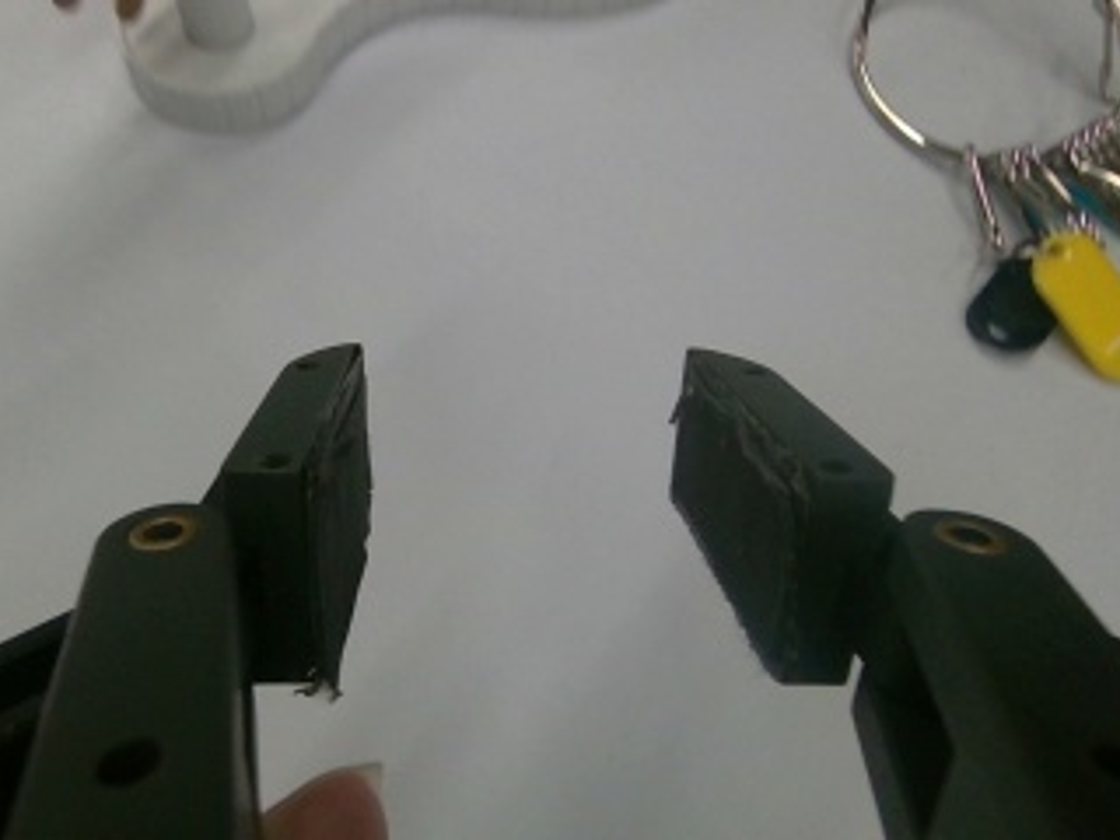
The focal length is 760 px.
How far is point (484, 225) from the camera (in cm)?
21.8
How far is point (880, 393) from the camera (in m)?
0.21
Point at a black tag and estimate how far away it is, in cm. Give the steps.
Pixel: (1009, 316)
Opposite edges: (992, 277), (1023, 348)
Size in the image = √((1023 - 992)² + (348 - 277)²) = 77 px
Actual size ≈ 2.2 cm
Distance from the camera = focal length × actual size / size in the image = 760 × 2.2 / 77 = 21.7 cm
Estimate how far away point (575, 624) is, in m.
0.18
